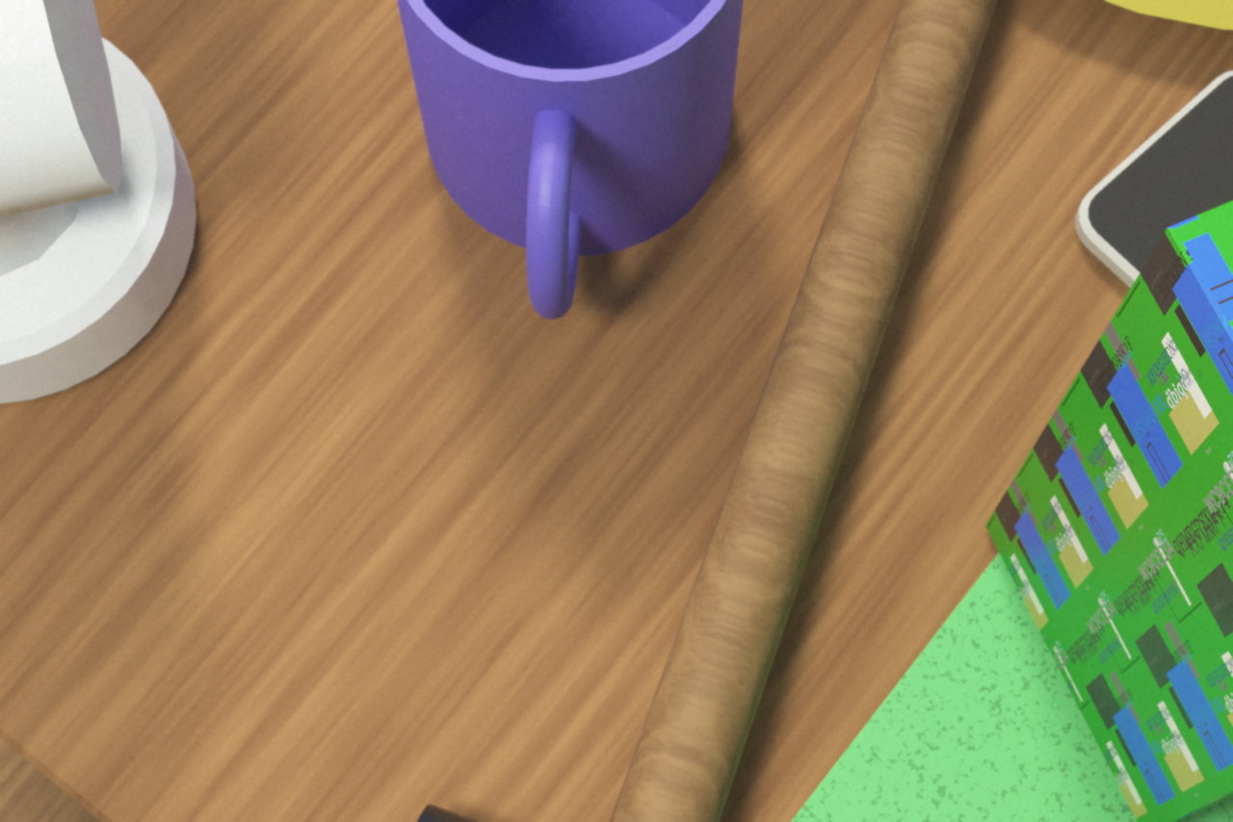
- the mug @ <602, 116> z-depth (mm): 482
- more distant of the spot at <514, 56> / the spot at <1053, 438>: spot at <514, 56>
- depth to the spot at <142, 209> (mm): 526
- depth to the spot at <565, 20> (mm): 578
